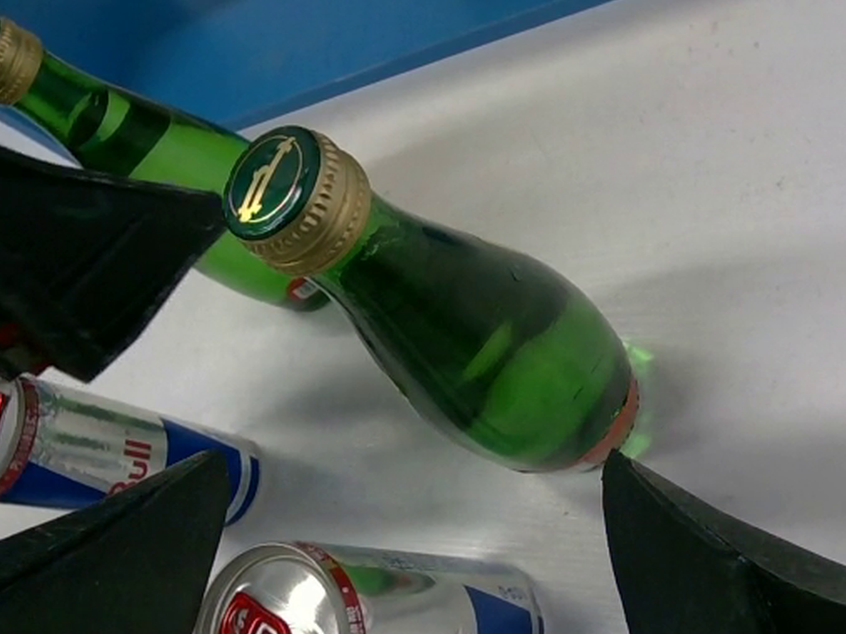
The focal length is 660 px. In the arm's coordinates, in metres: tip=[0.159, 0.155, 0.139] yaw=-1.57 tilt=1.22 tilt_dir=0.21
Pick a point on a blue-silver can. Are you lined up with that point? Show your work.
Blue-silver can: at (30, 442)
Where the gripper would land if lowered vertically: (594, 522)
Gap right in the picture ≈ -0.182 m
Gap up in the picture ≈ 0.026 m
Picture right, in the arm's axes = (cos(yaw), sin(yaw)) = (cos(-1.57), sin(-1.57)) = (0.001, -1.000)
Picture up, in the arm's axes = (-sin(yaw), cos(yaw)) = (1.000, 0.001)
Move = gap right × picture right + gap up × picture up = -0.182 × (0.001, -1.000) + 0.026 × (1.000, 0.001) = (0.026, 0.182) m
New position = tip + move = (0.159, 0.155) + (0.026, 0.182) = (0.185, 0.337) m
Length of the move = √(0.026² + 0.182²) = 0.184 m
Lined up (within 0.02 m)? 0.184 ≥ 0.02, so no
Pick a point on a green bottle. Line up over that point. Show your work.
Green bottle: at (498, 351)
Where the gripper would land if lowered vertically: (594, 522)
Gap right in the picture ≈ 0.012 m, ignoring height (the point only appears left of the landing spot because of the viewpoint)
Gap up in the picture ≈ 0.034 m
Picture right, in the arm's axes = (cos(yaw), sin(yaw)) = (cos(-1.57), sin(-1.57)) = (0.001, -1.000)
Picture up, in the arm's axes = (-sin(yaw), cos(yaw)) = (1.000, 0.001)
Move = gap right × picture right + gap up × picture up = 0.012 × (0.001, -1.000) + 0.034 × (1.000, 0.001) = (0.034, -0.012) m
New position = tip + move = (0.159, 0.155) + (0.034, -0.012) = (0.193, 0.143) m
Length of the move = √(0.034² + (-0.012)²) = 0.036 m
Lined up already (within 0.02 m)? 0.036 ≥ 0.02, so no
